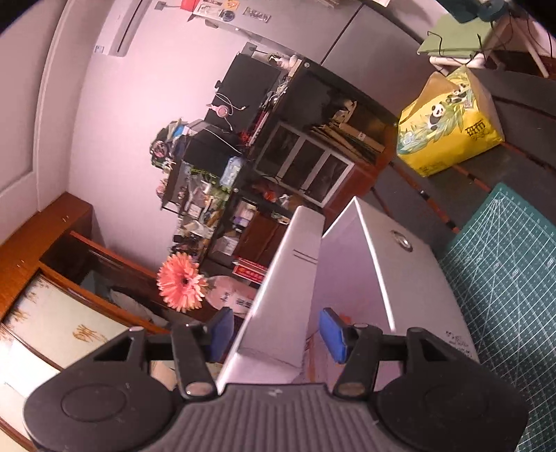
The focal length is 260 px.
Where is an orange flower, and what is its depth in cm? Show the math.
Pixel: (182, 286)
Edges: (168, 256), (193, 309)
Size in the image = √((193 − 168)² + (309 − 256)²) = 59 px
Actual size ≈ 9.5 cm
Depth = focal length × actual size ÷ size in the image = 260 × 9.5 ÷ 59 = 41.9 cm
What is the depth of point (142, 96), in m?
1.672
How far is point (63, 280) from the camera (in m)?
1.654
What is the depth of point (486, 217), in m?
0.184
